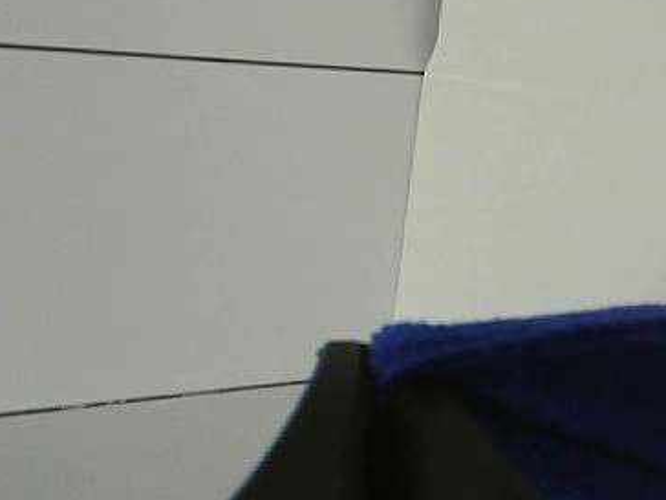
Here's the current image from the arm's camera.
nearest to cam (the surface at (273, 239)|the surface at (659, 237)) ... The surface at (659, 237).
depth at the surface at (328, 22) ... 1.040 metres.
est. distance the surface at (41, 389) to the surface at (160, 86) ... 0.368 metres.
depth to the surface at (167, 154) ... 1.025 metres.
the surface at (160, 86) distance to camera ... 0.998 metres.
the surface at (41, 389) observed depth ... 1.060 metres.
